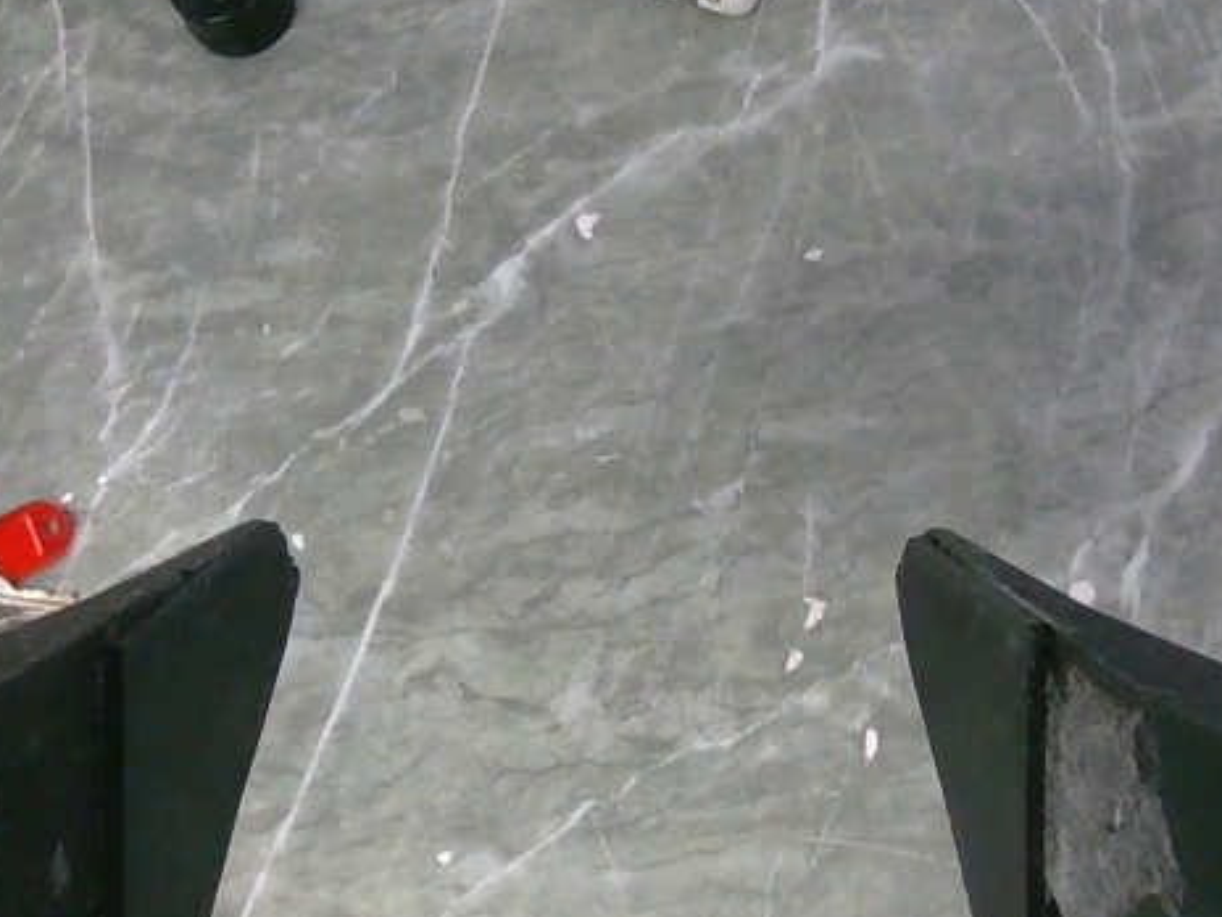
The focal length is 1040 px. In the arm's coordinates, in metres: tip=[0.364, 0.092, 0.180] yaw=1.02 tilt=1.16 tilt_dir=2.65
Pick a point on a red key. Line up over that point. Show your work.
Red key: at (14, 538)
Spot straight below the gripper: (696, 633)
Gap right in the image ~ -0.226 m
Gap up in the image ~ 0.030 m
Image right, in the arm's axes = (cos(yaw), sin(yaw)) = (cos(1.02), sin(1.02)) = (0.523, 0.852)
Image up, in the arm's axes = (-sin(yaw), cos(yaw)) = (-0.852, 0.523)
Move = gap right * image right + gap up * image up = -0.226 * (0.523, 0.852) + 0.030 * (-0.852, 0.523) = (-0.144, -0.177) m
New position = tip + move = (0.364, 0.092) + (-0.144, -0.177) = (0.220, -0.085) m
Length of the move = sqrt((-0.144)**2 + (-0.177)**2) = 0.228 m
Lined up before the move (within 0.02 m)? 0.228 >= 0.02, so no
